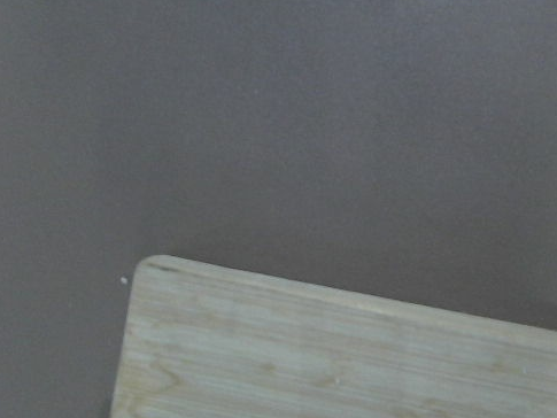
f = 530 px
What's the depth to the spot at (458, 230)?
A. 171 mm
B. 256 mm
A
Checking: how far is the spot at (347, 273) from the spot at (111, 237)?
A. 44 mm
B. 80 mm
B
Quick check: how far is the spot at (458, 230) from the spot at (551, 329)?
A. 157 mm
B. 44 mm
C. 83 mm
B
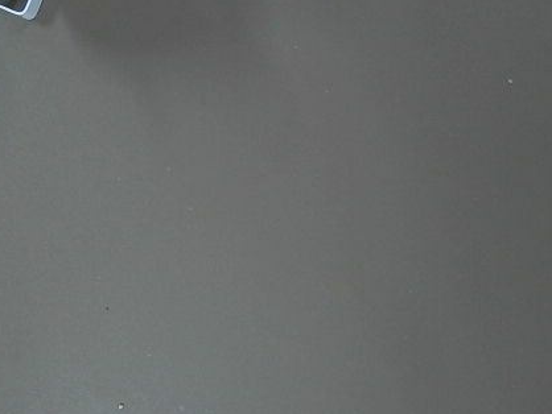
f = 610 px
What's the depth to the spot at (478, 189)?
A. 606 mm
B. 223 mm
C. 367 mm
C
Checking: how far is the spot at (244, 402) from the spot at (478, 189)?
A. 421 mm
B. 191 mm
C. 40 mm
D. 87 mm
B
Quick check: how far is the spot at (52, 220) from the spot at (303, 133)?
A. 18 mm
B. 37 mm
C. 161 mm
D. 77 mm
C
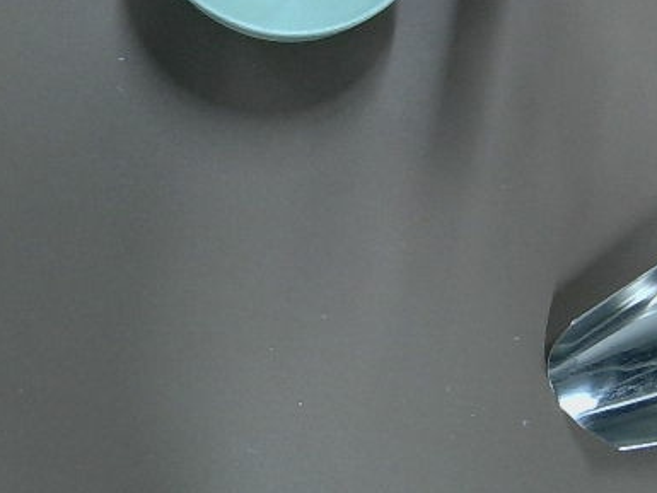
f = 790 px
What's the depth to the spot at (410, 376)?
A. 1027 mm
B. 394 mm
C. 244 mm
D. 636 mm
B
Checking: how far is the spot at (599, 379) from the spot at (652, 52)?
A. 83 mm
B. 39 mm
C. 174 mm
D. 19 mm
C
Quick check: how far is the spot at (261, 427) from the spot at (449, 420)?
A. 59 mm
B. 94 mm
B
